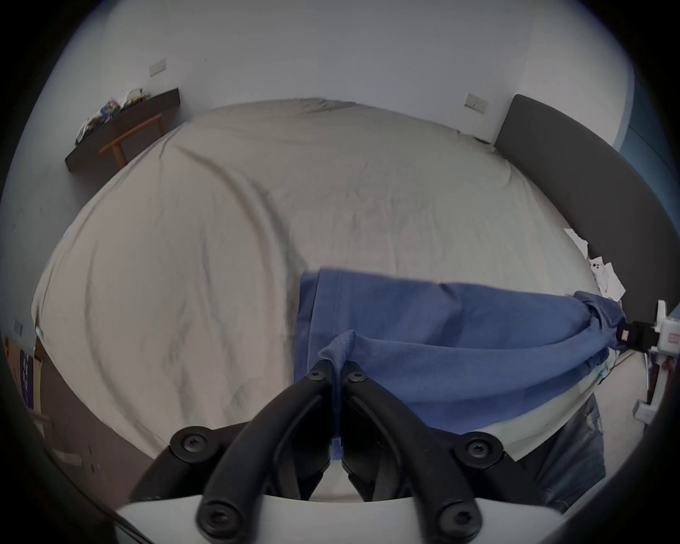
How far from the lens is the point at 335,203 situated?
28.8cm

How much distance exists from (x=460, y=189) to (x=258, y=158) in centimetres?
45.9

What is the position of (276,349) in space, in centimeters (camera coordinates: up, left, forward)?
(-6.7, 5.7, 16.5)

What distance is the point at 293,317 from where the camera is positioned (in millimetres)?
183

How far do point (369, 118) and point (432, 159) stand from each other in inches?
17.01

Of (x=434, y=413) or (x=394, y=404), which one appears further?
(x=434, y=413)

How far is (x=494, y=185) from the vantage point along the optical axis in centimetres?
47.7

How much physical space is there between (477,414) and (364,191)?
33.6 cm

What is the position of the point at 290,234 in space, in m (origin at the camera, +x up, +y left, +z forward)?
(0.047, 0.061, 0.240)

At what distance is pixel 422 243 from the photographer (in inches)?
10.31

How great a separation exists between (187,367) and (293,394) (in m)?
0.15

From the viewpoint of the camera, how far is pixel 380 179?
0.35 m

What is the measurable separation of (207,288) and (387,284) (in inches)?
7.54

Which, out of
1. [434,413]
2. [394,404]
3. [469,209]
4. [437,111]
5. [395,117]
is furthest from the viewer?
[437,111]

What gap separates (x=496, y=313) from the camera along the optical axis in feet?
0.58

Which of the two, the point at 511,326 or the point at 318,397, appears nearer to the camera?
the point at 318,397

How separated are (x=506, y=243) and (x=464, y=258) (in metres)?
0.15

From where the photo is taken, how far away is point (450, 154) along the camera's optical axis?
568mm

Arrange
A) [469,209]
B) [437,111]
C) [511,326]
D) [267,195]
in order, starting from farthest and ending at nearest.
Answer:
1. [437,111]
2. [469,209]
3. [267,195]
4. [511,326]

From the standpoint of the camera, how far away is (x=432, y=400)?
5.03 inches

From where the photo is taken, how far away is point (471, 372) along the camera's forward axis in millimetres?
134

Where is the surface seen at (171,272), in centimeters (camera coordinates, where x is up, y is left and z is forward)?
(0.0, 20.8, 19.3)

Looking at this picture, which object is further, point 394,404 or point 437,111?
point 437,111
